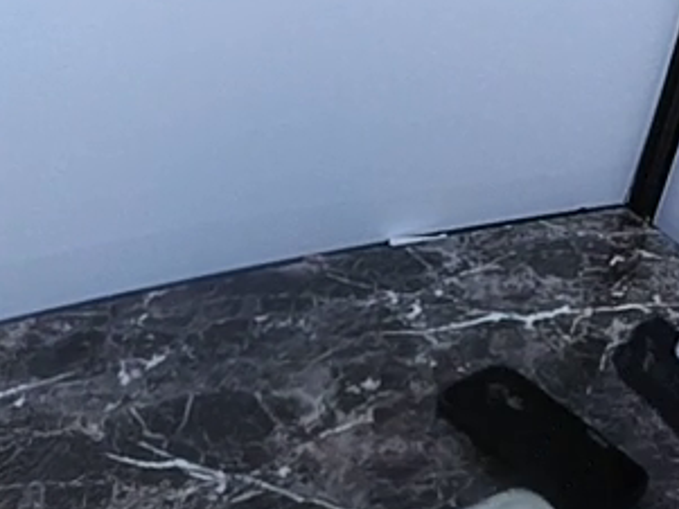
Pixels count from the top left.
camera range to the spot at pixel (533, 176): 83.1 centimetres
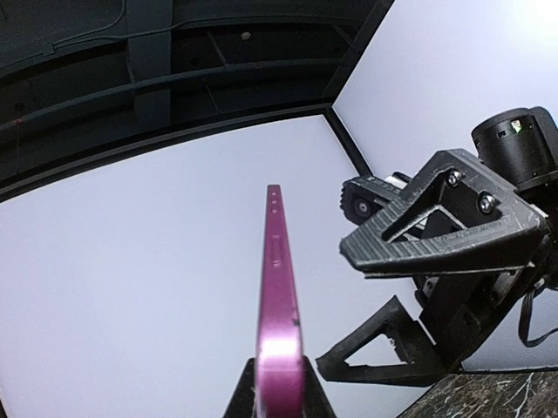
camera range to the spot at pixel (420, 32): 56.4 centimetres
